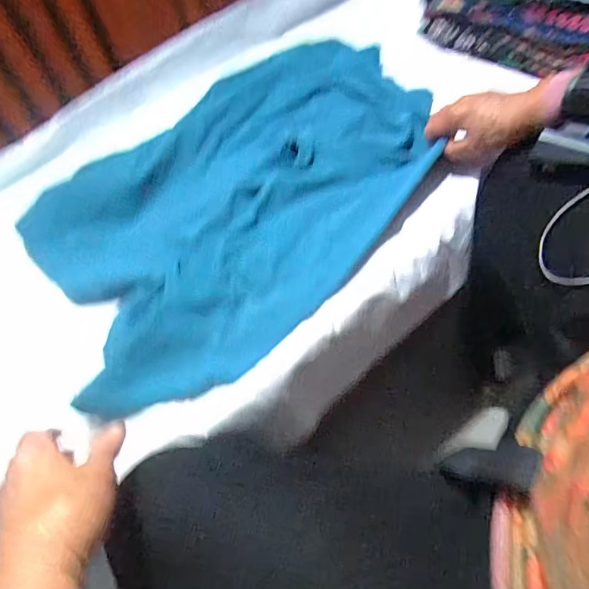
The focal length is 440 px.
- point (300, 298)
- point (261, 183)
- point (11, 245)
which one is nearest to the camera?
point (300, 298)

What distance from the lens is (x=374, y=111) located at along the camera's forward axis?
0.62 meters

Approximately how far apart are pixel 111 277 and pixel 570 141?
493 mm

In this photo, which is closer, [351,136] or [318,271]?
[318,271]

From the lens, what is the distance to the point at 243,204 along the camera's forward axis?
1.715 ft

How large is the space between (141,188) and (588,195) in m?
0.50

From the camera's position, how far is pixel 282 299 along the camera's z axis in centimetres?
46.6

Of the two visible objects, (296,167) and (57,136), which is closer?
(296,167)

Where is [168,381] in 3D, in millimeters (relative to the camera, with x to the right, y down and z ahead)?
(-117, 81, 409)

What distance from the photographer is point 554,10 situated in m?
0.60

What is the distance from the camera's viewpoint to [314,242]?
19.88 inches

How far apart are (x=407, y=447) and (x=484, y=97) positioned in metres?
0.40

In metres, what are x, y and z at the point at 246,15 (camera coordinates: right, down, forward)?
(-0.081, -0.475, 0.744)

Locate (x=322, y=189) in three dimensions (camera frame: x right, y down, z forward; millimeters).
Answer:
(34, -129, 540)

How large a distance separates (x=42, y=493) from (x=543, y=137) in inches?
20.06

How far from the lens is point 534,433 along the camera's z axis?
289 mm

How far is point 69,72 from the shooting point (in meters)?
0.61

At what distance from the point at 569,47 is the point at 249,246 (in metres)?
0.53

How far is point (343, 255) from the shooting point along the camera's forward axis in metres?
0.50

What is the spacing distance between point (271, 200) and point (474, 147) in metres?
0.24

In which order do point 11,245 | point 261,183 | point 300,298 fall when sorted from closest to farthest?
1. point 300,298
2. point 261,183
3. point 11,245

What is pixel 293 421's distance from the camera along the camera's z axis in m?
0.49
